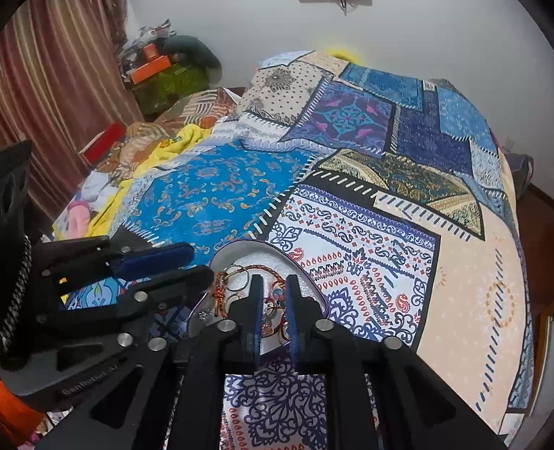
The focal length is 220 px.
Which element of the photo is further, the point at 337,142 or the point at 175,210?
the point at 337,142

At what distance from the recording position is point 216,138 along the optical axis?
0.48 meters

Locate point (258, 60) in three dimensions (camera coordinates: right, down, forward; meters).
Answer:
(-0.116, -1.130, 1.228)

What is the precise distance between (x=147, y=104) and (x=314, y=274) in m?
1.82

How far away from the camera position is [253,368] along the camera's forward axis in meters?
0.06

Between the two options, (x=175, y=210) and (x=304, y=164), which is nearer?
(x=175, y=210)

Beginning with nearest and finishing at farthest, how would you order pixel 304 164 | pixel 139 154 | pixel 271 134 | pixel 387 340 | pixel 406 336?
pixel 387 340 < pixel 406 336 < pixel 304 164 < pixel 271 134 < pixel 139 154

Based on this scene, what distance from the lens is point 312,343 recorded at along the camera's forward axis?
0.235 ft

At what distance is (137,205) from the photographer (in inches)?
11.52

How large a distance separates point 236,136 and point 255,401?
17.17 inches

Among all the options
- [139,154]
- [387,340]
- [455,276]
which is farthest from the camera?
[139,154]

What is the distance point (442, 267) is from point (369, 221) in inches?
3.68

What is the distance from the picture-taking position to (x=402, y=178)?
0.25 meters

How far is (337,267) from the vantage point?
0.19 metres

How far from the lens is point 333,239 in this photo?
0.20 metres

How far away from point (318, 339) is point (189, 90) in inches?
68.60

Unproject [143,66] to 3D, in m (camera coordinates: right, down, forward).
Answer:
(-0.864, -1.047, 0.982)

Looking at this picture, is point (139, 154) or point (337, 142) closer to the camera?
point (337, 142)

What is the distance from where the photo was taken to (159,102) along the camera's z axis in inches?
50.13

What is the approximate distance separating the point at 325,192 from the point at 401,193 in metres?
0.09

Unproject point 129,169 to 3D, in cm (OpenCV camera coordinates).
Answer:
(-52.8, -20.2, 65.4)

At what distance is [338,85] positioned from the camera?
48.2cm

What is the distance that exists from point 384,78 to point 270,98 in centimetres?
40.0
